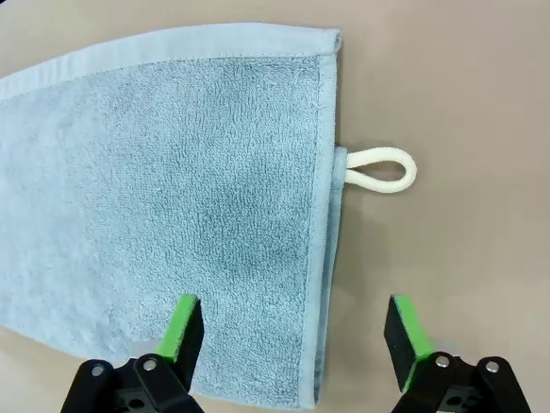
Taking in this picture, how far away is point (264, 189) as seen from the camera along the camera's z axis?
15.9cm

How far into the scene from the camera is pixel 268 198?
0.159 metres

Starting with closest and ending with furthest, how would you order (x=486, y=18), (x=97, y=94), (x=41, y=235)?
(x=486, y=18)
(x=97, y=94)
(x=41, y=235)

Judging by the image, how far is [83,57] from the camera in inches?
6.61

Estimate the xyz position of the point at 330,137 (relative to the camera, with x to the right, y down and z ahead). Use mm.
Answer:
(24, -30, 144)

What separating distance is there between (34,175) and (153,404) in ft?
0.609

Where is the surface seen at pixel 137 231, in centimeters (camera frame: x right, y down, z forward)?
(-7.6, 1.3, 17.9)

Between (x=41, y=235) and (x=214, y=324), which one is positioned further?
(x=41, y=235)

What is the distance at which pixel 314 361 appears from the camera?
0.165 metres

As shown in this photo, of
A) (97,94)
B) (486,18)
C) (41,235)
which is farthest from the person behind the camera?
(41,235)

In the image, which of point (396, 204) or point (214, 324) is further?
point (214, 324)

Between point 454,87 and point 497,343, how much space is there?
13.7 centimetres

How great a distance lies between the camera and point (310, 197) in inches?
6.01

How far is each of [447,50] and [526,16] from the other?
0.053m

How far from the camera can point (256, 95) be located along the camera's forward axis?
153 millimetres

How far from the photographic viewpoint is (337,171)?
150 mm

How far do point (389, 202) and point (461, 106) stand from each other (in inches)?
2.22

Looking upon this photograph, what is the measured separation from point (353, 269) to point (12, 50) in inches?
10.95

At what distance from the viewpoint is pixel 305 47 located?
14.1 centimetres

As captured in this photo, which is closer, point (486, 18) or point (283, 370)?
point (486, 18)

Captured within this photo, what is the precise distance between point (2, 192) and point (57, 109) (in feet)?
0.304

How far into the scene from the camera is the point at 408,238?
150 mm

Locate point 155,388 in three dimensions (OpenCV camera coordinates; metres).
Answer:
(-0.035, 0.052, 0.085)
